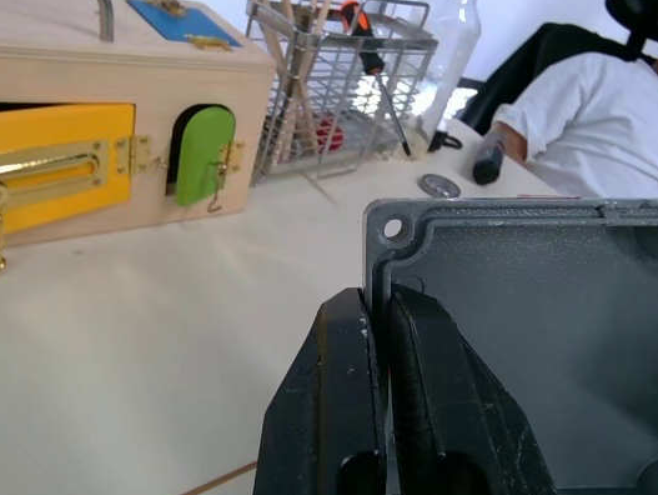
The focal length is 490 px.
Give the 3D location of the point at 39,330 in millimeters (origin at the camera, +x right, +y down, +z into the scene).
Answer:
(-165, 47, 276)

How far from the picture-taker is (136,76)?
29.5 cm

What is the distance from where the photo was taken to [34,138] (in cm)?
27.1

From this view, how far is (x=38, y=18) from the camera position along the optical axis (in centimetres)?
28.2

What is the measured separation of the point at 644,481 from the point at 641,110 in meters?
0.96

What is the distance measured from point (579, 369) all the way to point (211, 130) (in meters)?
0.29

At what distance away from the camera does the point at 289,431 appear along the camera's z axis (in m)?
0.06

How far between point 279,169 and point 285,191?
0.105 ft

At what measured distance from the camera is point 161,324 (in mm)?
304

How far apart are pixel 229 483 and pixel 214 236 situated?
7.96 inches

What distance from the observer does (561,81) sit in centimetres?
94.2

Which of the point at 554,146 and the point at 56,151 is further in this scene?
the point at 554,146

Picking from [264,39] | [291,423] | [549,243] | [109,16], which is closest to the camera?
[291,423]

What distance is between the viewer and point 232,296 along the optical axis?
34.2 cm

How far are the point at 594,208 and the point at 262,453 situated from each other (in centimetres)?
7.5

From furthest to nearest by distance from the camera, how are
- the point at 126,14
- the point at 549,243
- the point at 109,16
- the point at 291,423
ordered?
the point at 126,14 → the point at 109,16 → the point at 549,243 → the point at 291,423

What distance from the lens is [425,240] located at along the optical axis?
0.302 feet

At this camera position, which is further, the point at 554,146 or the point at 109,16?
the point at 554,146

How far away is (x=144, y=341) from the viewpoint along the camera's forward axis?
0.29 meters

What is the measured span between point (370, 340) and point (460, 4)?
20.19 inches

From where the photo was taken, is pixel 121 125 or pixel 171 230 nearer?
pixel 121 125

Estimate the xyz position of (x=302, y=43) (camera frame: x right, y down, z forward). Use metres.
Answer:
(-0.020, -0.158, 0.384)

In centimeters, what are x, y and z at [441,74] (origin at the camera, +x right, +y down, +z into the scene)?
(12.3, -18.9, 54.1)
